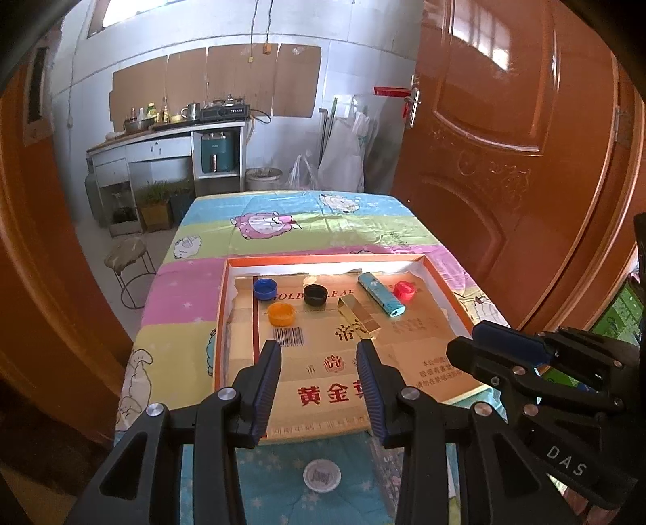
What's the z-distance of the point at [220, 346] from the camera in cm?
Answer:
23
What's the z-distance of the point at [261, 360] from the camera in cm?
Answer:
10
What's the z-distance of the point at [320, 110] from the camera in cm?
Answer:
168
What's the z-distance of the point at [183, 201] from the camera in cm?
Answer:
151
